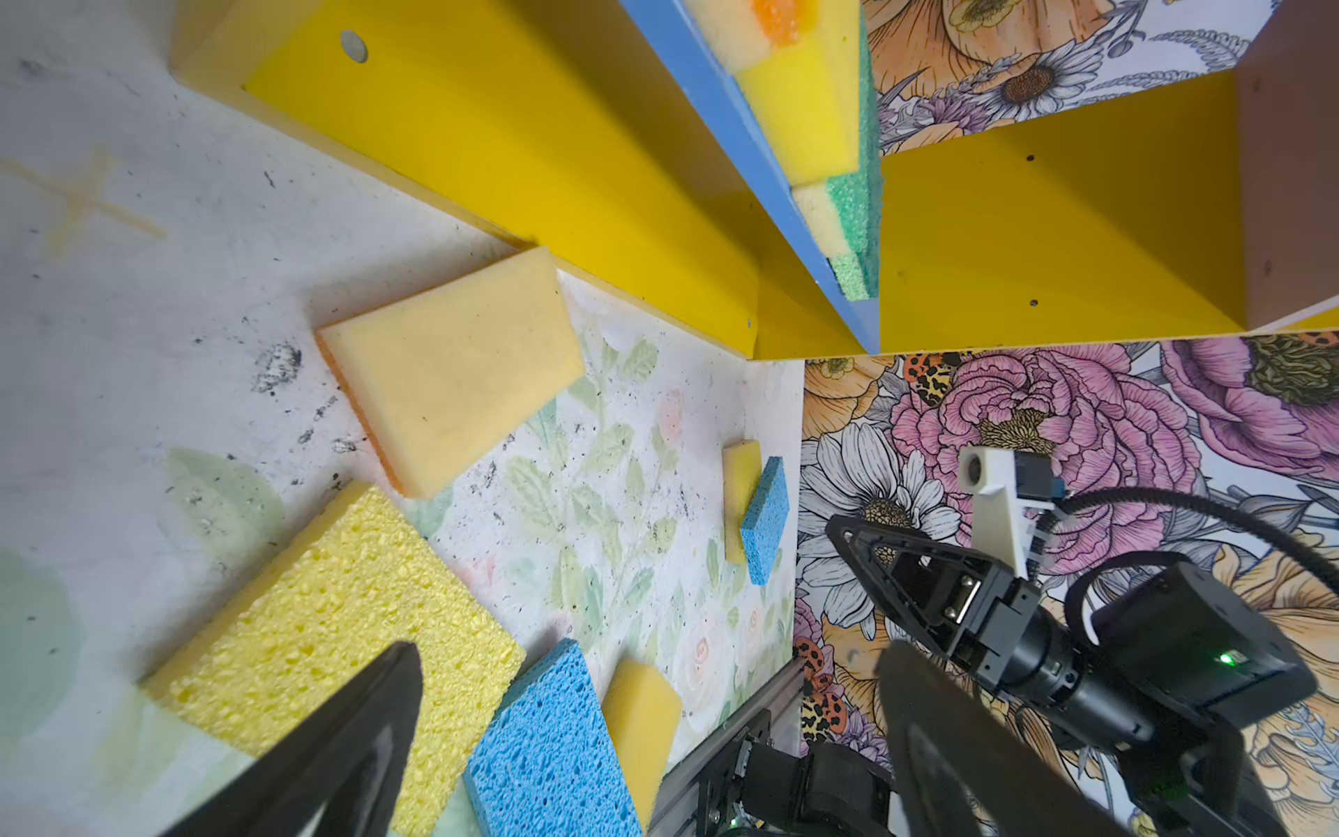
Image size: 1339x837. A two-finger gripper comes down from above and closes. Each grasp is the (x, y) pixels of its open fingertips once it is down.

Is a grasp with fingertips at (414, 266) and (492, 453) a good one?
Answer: Yes

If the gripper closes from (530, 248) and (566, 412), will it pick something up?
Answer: No

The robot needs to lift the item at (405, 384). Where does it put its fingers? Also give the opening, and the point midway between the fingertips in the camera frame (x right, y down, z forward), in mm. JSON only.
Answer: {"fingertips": [[432, 259], [506, 444]], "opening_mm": 90, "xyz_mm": [-87, -20, 226]}

